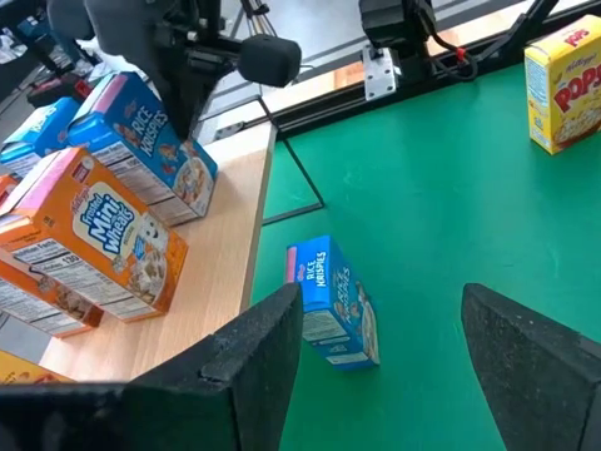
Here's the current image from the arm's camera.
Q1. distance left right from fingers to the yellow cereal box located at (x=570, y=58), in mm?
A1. Estimate: 206 mm right.

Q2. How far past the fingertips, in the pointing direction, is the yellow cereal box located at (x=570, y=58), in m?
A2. Around 0.329 m to go.

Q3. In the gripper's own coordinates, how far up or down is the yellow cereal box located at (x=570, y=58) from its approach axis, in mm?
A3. It's 79 mm up.

